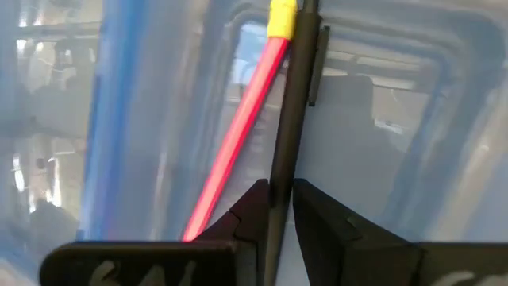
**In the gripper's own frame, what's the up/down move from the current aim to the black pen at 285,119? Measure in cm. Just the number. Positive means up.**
3.0

